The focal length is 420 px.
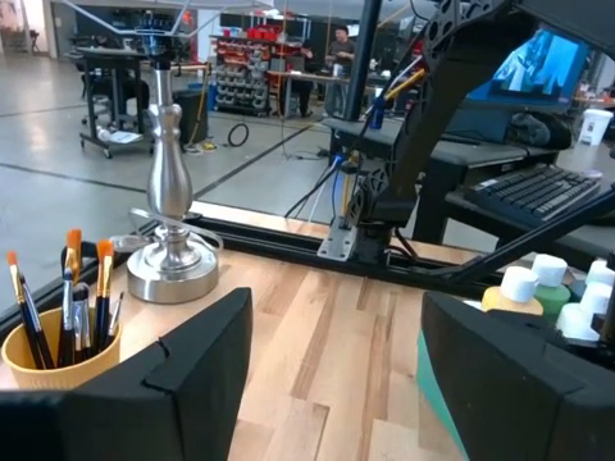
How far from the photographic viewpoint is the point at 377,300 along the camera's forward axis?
604 millimetres

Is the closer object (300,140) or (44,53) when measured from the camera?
(300,140)

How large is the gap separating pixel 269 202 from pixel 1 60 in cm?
575.9

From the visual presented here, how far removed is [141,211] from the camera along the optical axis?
1.819ft

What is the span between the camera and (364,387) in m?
0.445

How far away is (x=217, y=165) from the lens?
4.010 m

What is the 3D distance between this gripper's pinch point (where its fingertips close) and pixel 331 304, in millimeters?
484

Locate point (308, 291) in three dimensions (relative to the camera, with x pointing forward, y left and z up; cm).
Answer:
(60.8, -0.1, -8.9)

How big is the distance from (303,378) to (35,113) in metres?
6.036

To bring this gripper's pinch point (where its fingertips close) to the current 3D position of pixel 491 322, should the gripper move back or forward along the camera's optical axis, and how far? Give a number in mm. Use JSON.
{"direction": "back", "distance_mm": 25}

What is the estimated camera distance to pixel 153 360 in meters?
0.067

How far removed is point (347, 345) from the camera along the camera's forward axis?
19.91 inches

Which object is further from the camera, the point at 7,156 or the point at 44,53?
the point at 44,53

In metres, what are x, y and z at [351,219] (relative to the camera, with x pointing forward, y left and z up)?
(0.654, -0.069, 0.017)

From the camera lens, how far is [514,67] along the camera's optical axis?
107.7cm

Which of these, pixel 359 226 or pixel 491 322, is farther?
pixel 359 226

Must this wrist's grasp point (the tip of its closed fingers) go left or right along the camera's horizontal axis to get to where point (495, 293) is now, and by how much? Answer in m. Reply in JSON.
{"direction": "right", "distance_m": 0.159}

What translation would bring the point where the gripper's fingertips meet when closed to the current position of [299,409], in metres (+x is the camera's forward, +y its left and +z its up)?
(0.299, 0.017, -0.157)

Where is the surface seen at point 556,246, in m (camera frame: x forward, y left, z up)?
(0.750, -0.449, -0.029)

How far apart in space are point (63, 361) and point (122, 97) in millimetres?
4222

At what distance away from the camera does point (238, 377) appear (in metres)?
0.092

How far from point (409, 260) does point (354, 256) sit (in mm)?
97

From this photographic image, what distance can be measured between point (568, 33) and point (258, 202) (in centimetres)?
305.4

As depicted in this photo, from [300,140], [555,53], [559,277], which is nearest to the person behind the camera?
[559,277]

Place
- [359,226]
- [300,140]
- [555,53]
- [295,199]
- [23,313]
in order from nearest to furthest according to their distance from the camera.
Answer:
[23,313]
[359,226]
[555,53]
[295,199]
[300,140]

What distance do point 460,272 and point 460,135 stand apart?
1.893 ft

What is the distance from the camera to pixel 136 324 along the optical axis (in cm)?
50.2
